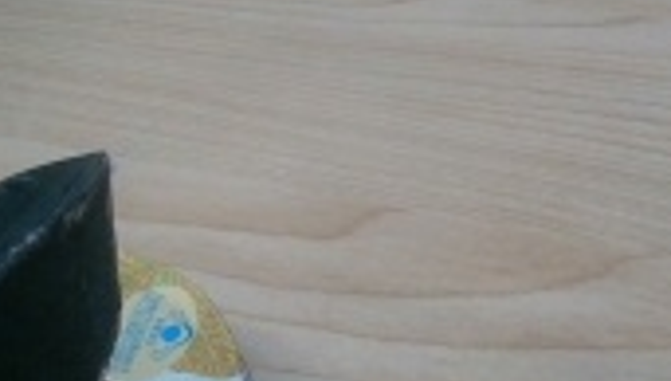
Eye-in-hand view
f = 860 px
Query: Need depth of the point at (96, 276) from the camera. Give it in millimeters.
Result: From where the picture was taken, the point at (96, 276) is about 93 millimeters away.
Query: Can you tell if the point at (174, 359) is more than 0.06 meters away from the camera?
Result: yes
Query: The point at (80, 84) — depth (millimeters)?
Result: The point at (80, 84) is at a depth of 230 millimeters.
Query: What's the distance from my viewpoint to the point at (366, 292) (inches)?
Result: The point at (366, 292) has a depth from the camera of 6.7 inches.
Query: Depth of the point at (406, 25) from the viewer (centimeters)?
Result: The point at (406, 25) sits 24.6 centimeters from the camera.
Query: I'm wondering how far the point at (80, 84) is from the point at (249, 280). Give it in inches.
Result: The segment joining the point at (249, 280) and the point at (80, 84) has a length of 3.5 inches.
